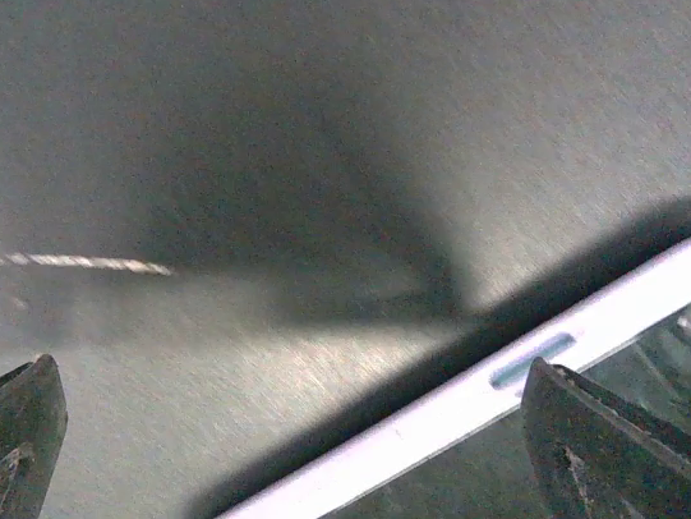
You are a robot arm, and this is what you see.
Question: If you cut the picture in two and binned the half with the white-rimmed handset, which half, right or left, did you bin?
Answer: right

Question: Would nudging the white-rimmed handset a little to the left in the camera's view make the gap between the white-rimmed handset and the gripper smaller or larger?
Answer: smaller

